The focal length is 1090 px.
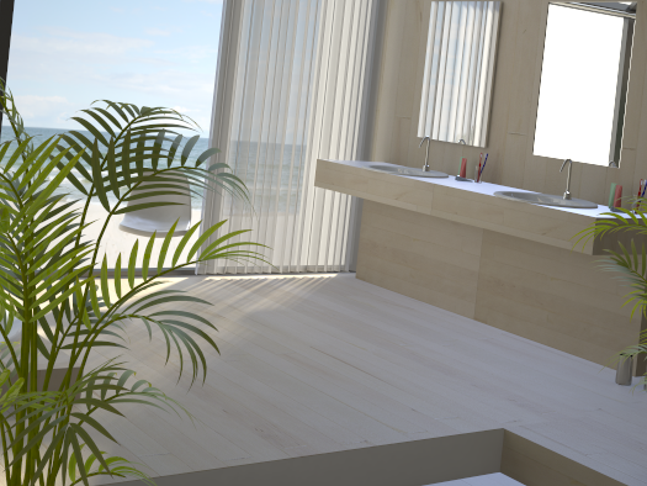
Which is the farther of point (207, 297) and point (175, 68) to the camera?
point (175, 68)

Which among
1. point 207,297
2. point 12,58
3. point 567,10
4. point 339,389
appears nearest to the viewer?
point 339,389

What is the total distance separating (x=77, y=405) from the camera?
416cm

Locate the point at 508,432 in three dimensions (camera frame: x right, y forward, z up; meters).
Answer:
(0.72, 4.30, -0.73)

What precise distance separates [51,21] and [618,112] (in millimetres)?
12160

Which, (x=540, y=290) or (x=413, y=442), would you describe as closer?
(x=413, y=442)

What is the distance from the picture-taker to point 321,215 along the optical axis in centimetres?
714

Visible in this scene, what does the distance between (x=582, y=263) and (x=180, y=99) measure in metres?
12.0

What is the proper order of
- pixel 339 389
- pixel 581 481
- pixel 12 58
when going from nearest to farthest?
pixel 581 481 < pixel 339 389 < pixel 12 58

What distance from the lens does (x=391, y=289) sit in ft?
22.9

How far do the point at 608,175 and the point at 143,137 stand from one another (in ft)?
11.6

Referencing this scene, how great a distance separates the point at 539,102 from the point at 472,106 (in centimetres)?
54

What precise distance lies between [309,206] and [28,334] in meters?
4.63

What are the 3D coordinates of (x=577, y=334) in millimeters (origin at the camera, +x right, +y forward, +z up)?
(1306, 5628, -472)

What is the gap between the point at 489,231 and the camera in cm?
619

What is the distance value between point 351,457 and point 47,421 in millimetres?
1535

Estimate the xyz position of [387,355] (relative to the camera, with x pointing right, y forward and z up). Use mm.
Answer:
(309, 5300, -532)

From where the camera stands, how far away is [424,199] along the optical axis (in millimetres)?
6047

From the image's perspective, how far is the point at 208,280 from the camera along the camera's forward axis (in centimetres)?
675

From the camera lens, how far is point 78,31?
16.2m

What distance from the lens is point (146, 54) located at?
54.4 feet

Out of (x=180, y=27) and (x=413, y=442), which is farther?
(x=180, y=27)

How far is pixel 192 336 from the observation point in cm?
535
